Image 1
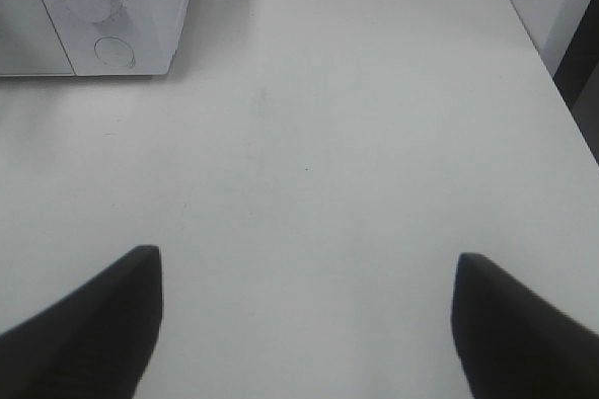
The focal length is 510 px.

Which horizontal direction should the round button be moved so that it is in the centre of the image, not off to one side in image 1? right
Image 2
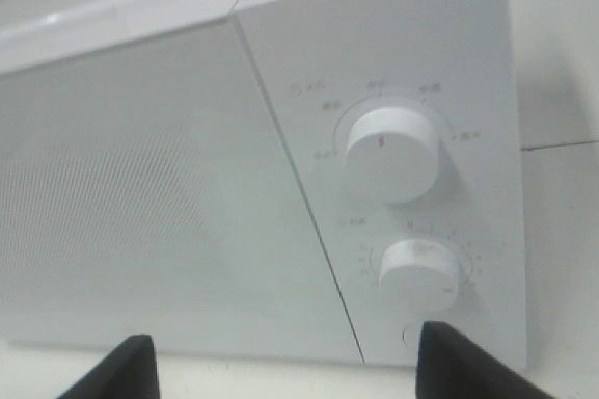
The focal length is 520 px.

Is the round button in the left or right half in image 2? right
